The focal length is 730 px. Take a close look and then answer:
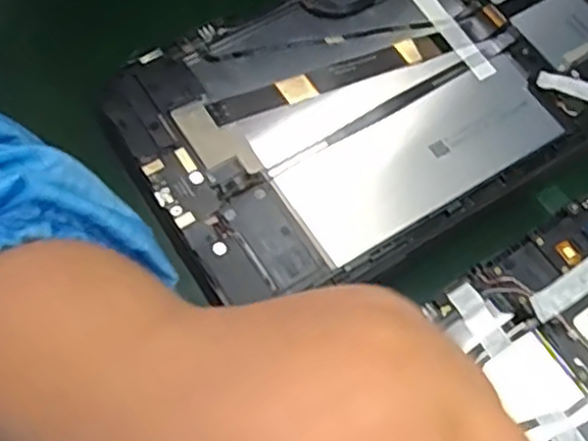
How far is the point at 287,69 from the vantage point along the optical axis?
35.3 cm

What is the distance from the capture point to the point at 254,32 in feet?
1.20

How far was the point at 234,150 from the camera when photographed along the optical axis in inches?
13.06

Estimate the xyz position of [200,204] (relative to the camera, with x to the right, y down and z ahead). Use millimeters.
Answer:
(-37, -6, 320)

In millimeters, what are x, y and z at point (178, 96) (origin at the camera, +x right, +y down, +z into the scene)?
(-50, -56, 346)

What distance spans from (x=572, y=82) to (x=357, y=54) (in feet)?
0.34

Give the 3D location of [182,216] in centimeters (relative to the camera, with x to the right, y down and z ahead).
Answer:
(-4.4, -0.1, 31.7)

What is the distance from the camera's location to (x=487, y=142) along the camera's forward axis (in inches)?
12.83

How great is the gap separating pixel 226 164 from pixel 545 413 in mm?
170

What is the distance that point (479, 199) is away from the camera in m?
0.32

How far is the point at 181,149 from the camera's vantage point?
1.091ft

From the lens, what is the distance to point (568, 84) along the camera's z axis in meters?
0.34

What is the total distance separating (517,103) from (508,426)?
0.22m

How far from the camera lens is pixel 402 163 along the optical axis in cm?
32.7

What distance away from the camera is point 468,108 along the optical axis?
337 mm
